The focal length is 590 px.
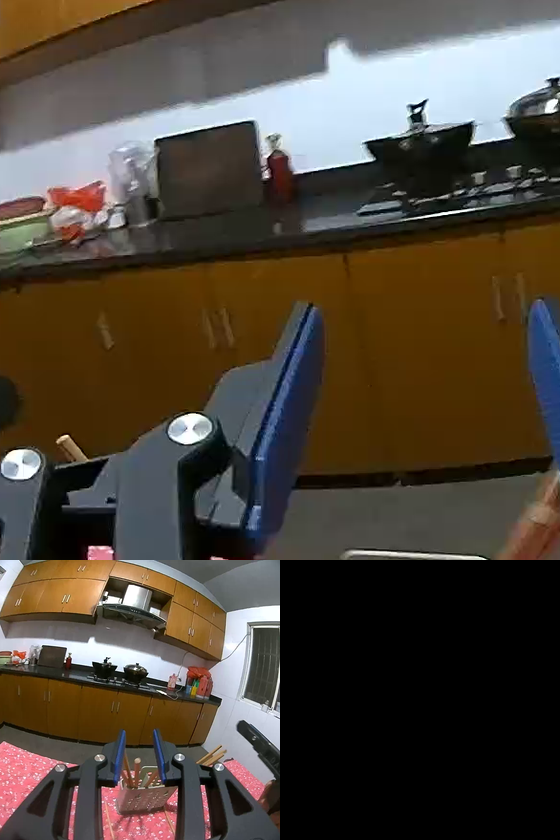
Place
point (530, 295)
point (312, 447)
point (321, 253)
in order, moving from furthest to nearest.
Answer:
point (312, 447), point (321, 253), point (530, 295)

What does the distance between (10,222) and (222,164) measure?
0.910 m

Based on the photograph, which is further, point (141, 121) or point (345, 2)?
point (141, 121)

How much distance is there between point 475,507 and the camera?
1407 mm

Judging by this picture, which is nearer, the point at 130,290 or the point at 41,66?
the point at 130,290

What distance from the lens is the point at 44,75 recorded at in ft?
7.669

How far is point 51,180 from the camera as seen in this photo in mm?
2435

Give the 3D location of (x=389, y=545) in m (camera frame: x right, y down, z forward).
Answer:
(0.234, 0.677, 1.371)

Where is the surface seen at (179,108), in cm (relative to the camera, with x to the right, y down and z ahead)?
(-39.3, -61.8, 212.9)

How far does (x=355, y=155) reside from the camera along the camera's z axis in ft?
6.339

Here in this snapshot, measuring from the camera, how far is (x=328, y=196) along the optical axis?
75.03 inches

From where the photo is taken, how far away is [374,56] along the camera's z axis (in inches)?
71.92

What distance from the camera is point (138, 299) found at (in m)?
1.695

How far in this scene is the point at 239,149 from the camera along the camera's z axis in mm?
2035

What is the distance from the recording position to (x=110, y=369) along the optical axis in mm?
1813

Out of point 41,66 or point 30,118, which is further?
point 30,118

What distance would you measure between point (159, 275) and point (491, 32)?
127.0 cm

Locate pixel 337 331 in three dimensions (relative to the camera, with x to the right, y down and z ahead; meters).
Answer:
(0.144, 0.130, 1.501)

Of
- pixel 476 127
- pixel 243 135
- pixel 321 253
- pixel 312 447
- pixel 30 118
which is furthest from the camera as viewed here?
pixel 30 118

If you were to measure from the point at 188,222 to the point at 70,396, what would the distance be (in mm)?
737

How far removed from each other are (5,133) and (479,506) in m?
2.423

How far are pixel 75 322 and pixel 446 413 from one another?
1.147m

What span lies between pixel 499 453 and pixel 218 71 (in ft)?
5.141
